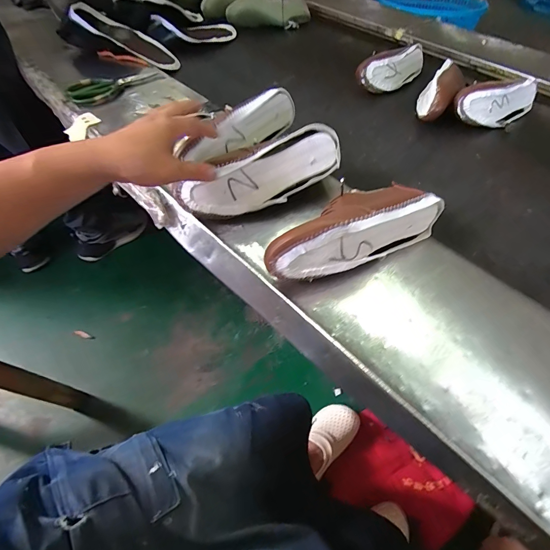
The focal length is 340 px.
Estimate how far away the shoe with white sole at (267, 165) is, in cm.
52.9
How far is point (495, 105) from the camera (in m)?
0.741
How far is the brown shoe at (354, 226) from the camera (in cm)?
46.0
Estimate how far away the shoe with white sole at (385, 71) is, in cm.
88.2
